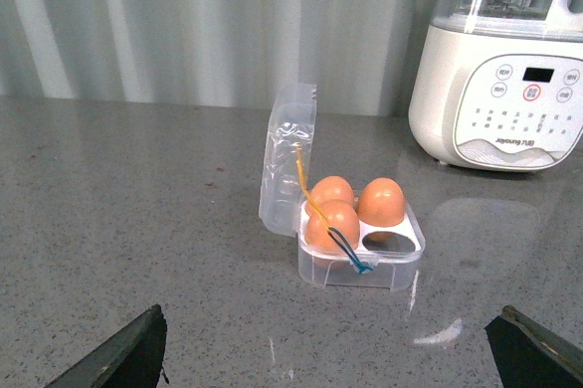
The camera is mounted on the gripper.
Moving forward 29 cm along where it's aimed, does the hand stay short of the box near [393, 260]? no
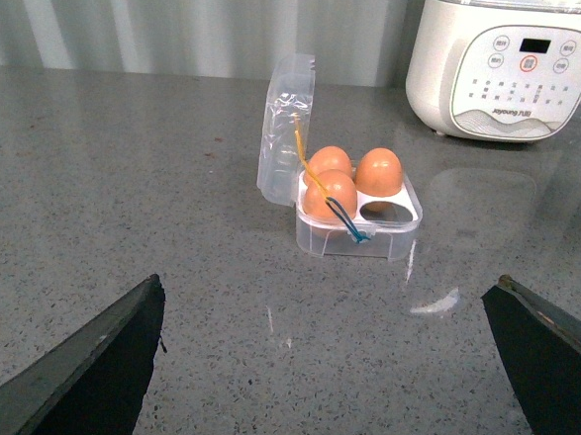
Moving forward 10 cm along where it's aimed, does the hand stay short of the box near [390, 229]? yes
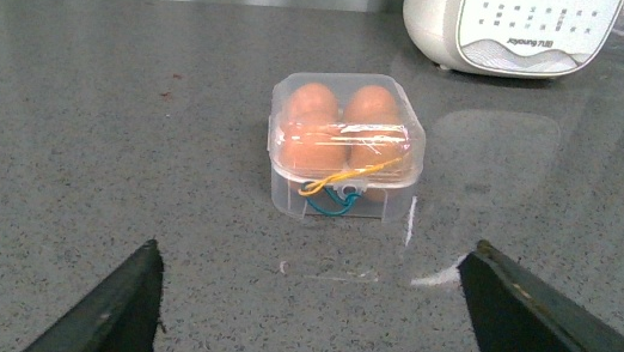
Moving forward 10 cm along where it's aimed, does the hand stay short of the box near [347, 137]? yes
